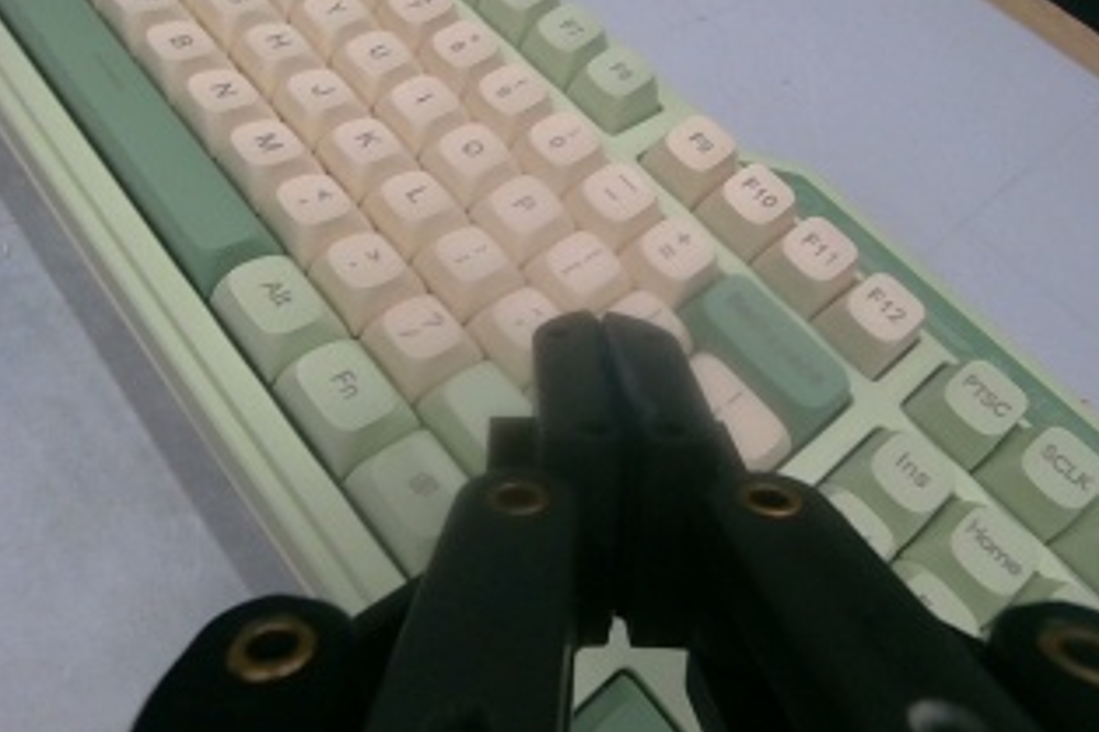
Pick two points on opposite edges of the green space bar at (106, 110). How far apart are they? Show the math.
Actual span ~ 1.8 cm
Edge pixels: (80, 129), (149, 80)
Span in pixels = sqrt((149 - 80)**2 + (129 - 80)**2) = 85 px
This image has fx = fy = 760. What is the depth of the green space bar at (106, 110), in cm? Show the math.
Distance from the camera = focal length * actual span / span in pixels = 760 * 1.8 / 85 = 16.1 cm
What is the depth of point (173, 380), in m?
0.145
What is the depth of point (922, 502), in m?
0.141
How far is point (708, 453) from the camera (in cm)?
8.0
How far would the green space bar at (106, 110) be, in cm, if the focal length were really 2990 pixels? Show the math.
Distance from the camera = focal length * actual span / span in pixels = 2990 * 1.8 / 85 = 63.3 cm
